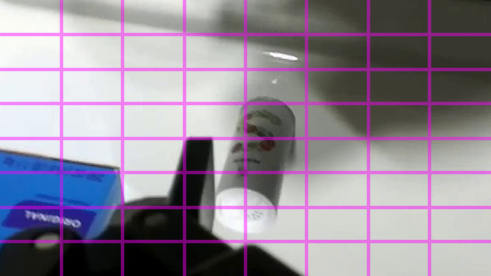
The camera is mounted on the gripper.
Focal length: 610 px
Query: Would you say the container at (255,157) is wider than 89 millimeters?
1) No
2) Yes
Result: 1
